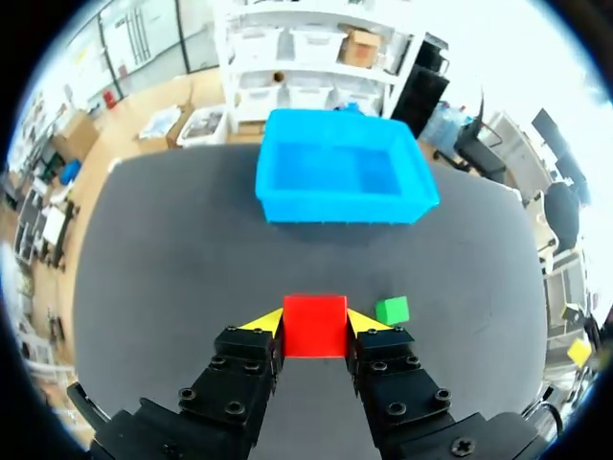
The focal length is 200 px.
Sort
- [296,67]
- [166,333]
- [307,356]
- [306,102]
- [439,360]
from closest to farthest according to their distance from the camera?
[307,356], [166,333], [439,360], [296,67], [306,102]

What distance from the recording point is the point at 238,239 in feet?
0.830

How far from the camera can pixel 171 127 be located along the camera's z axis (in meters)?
0.967

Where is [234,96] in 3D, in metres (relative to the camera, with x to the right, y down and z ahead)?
(-0.556, -0.950, 1.069)

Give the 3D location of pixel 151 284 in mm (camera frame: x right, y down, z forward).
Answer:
(-225, 68, 205)

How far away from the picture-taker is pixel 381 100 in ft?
4.119

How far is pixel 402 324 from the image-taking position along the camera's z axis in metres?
0.231

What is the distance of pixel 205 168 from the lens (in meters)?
0.296

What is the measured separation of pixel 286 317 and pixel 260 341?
0.097 ft

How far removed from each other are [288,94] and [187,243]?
1.342 m

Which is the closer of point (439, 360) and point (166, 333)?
point (166, 333)

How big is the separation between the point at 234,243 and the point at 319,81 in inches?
55.50

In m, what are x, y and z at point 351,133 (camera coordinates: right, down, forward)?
(0.063, -0.172, 0.310)

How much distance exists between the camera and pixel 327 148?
0.330 meters

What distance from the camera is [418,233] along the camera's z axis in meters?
0.289

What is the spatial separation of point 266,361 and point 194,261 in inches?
8.33

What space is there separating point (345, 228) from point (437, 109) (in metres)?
1.787

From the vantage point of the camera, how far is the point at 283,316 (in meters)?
0.110

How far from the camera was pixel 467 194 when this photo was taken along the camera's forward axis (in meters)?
0.350

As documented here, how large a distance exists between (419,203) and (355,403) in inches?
10.51

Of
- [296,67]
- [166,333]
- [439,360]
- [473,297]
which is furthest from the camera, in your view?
[296,67]

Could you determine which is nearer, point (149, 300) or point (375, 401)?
point (375, 401)

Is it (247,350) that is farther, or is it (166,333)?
(166,333)
